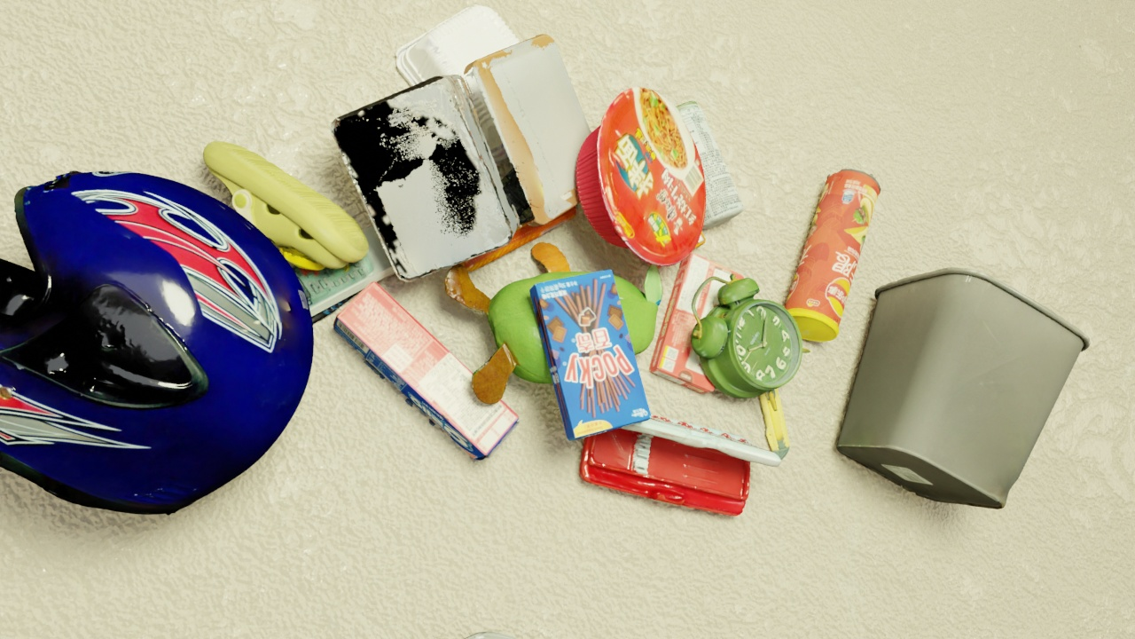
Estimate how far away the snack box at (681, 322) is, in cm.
95.9
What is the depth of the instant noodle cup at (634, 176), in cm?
89.0
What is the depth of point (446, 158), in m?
0.766
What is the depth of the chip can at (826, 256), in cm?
101.2
